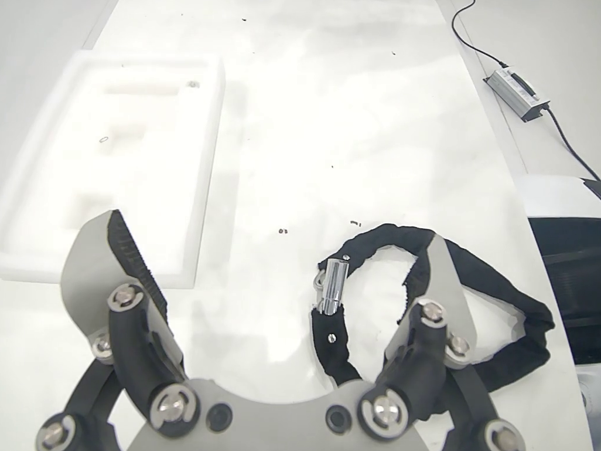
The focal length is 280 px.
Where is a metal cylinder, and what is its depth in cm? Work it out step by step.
Location: (332, 285)
Opposite edges: (325, 314), (339, 259)
Apparent span = sqrt((339 - 325)^2 + (314 - 259)^2) = 57 px
Physical span ≈ 4.9 cm
Distance from the camera = focal length * physical span / apparent span = 280 * 4.9 / 57 = 24.1 cm
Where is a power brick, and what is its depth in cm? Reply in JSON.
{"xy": [515, 93], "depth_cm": 118.9}
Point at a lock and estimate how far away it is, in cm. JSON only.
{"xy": [329, 344], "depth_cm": 24.0}
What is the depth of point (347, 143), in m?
0.361
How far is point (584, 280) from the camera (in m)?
0.577
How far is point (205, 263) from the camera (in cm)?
28.9
